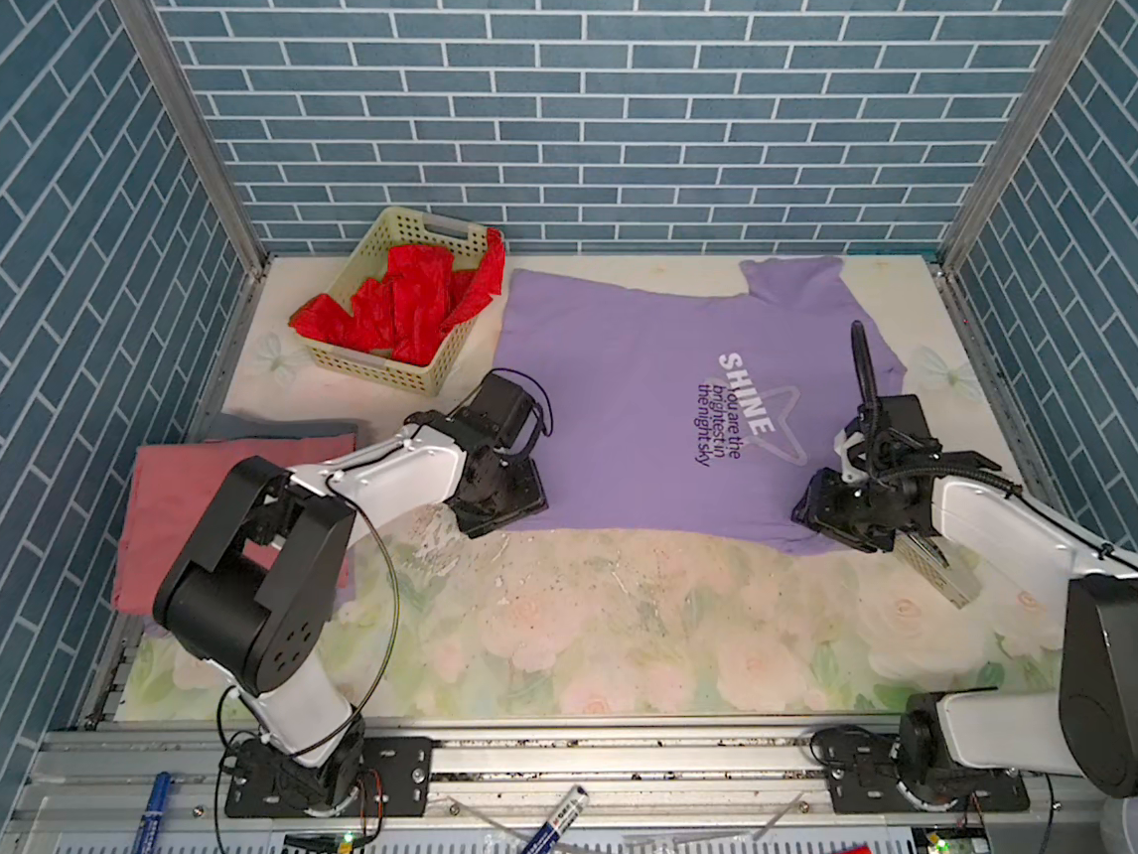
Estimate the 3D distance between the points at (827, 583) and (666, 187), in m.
0.625
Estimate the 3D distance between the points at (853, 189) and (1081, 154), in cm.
30.7
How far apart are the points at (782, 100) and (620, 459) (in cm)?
56.0
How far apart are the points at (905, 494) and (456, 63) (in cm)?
77.0
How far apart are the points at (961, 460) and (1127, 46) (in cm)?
60.7
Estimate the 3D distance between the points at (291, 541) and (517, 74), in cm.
73.6
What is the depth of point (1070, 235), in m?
0.988
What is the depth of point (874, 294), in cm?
124.1
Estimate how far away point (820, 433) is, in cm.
101.4
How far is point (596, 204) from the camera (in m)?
1.199
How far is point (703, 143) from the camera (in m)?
1.107
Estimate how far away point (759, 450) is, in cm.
101.1
